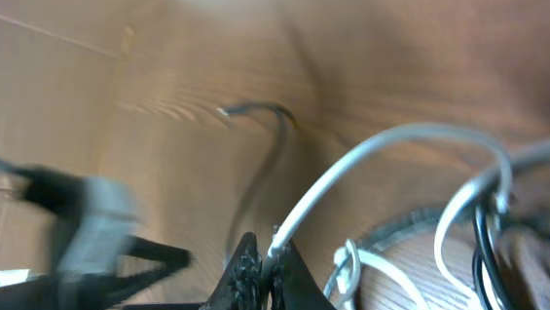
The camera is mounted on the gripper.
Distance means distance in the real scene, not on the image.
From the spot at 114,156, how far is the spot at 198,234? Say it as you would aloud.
four hundred thirty-eight millimetres
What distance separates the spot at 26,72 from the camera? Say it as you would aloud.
six hundred eighty-eight millimetres
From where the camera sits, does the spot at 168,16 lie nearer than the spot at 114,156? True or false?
true
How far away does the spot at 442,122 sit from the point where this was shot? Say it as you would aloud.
one hundred ninety-six millimetres
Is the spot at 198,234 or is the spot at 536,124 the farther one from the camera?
the spot at 198,234
